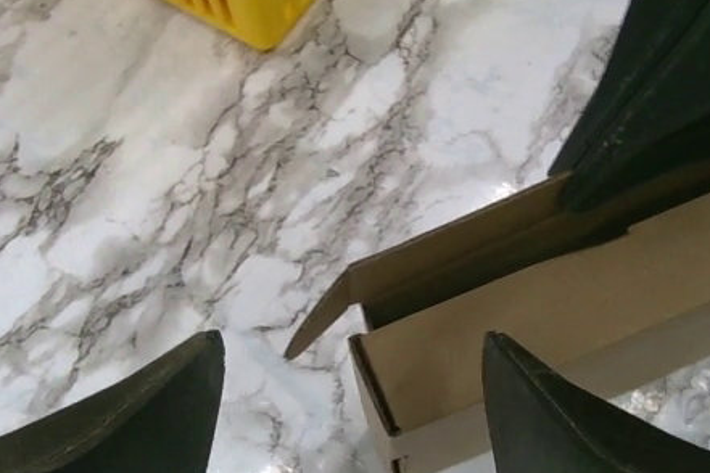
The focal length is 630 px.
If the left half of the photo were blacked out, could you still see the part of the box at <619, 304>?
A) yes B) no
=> A
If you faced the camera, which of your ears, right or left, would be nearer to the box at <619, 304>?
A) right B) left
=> B
